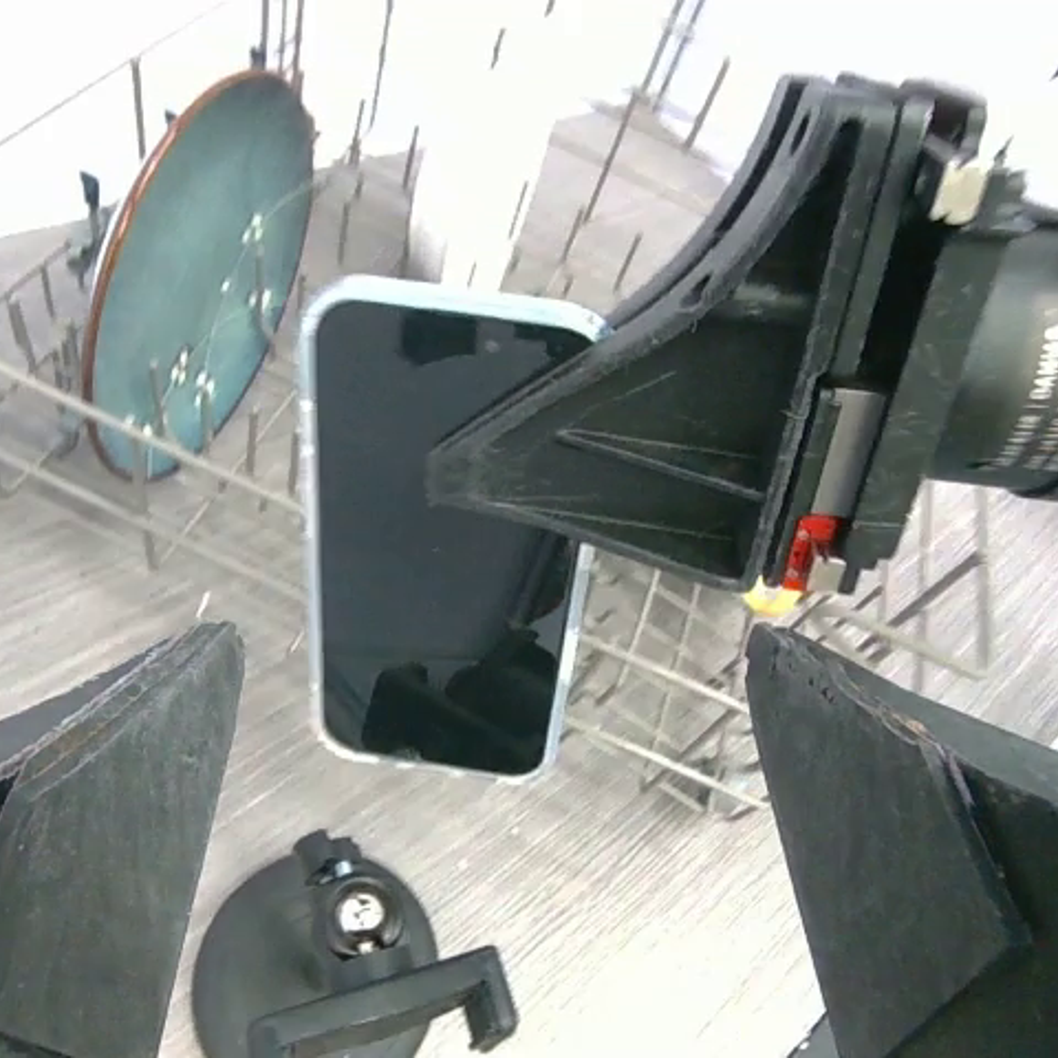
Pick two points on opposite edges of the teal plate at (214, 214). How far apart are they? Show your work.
Actual span ≈ 18.2 cm
Opposite edges: (134, 426), (275, 74)
Apparent span = √((275 - 134)² + (426 - 74)²) = 379 px
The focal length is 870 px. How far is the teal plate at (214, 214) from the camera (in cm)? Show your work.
Distance = focal length · actual span / apparent span = 870 · 18.2 / 379 = 41.8 cm
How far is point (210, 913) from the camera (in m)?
0.406
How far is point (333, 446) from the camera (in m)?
0.211
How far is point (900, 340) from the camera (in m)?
0.158
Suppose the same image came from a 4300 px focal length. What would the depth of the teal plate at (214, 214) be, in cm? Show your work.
Distance = focal length · actual span / apparent span = 4300 · 18.2 / 379 = 206.5 cm
